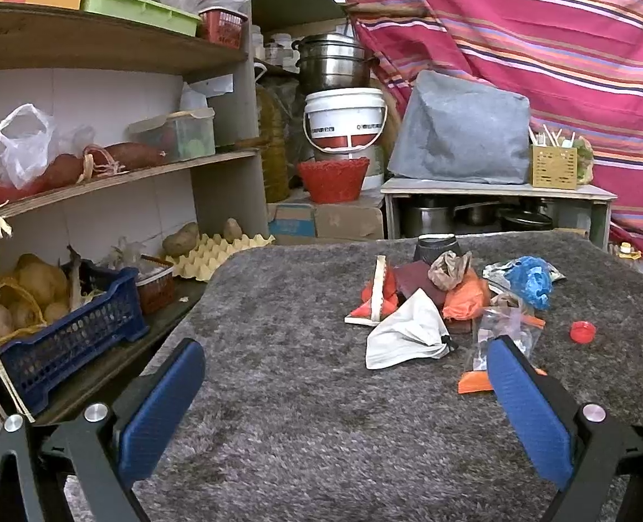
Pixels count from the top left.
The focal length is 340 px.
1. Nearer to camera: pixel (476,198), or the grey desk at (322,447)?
grey desk at (322,447)
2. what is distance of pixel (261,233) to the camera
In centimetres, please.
103.5
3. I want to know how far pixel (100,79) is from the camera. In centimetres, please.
63.3
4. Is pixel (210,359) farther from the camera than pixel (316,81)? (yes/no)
no
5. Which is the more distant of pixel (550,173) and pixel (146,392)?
pixel (550,173)
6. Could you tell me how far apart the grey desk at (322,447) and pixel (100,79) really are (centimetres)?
90.2
